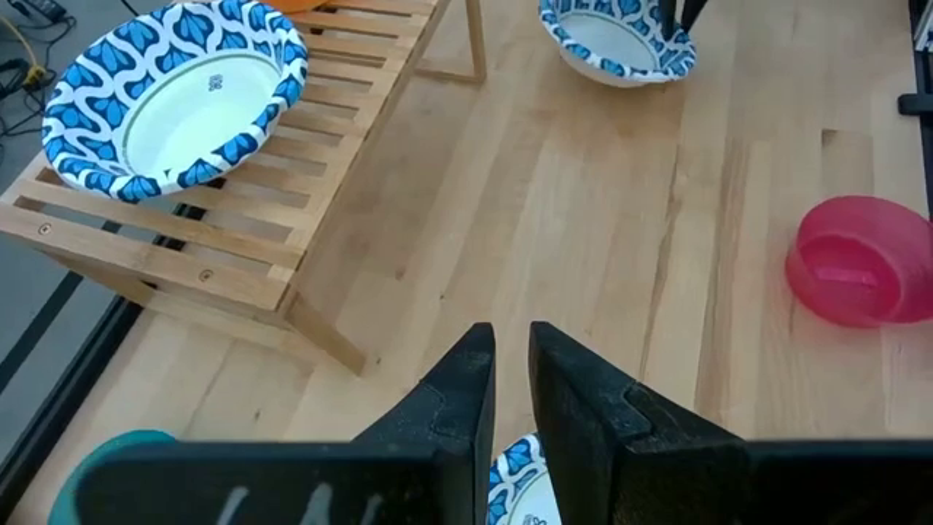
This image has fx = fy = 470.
The blue-patterned dish at (172, 95): still ahead of the fingertips after they advance 16 centimetres in the direction they face? Format: JSON -> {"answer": true}
lateral offset of the blue-patterned dish at (172, 95) from the gripper fingers, in cm? Format: JSON Use signs: + is right. -> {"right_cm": -25.1}
wrist view, how much up or down to line the jaws with the blue-patterned dish at (172, 95), in cm? Format: JSON Positive means up. -> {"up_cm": 5.7}
